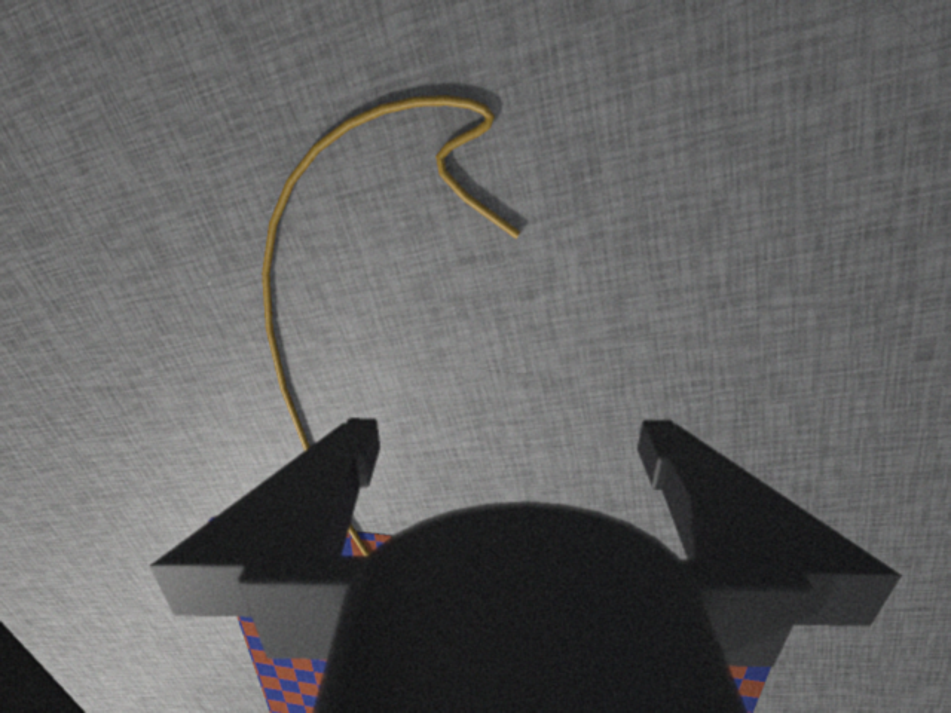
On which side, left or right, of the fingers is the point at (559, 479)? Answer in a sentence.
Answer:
With respect to the fingers, the point at (559, 479) is located on the right.
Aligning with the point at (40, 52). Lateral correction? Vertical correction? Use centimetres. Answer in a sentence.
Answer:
For the TCP to aim directly at the point at (40, 52), the required in-plane correction is 19.0 centimeters left and 9.3 centimeters up.
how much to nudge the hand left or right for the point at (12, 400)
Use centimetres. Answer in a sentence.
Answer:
For the fingers to line up with the point at (12, 400), the hand should shift 28.8 centimeters left.
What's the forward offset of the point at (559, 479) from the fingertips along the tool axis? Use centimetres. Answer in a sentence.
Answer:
In the gripper's forward direction, the gap from the tips to the point at (559, 479) measures 8.8 centimeters.
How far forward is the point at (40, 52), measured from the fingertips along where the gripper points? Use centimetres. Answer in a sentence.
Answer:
For the fingertips to be even with the point at (40, 52), the arm must advance 12.8 centimeters.
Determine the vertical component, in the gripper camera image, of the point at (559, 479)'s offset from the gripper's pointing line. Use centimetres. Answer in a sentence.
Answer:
Aligning the fingers with the point at (559, 479), as seen in the wrist camera, takes a vertical move of 9.8 centimeters down.
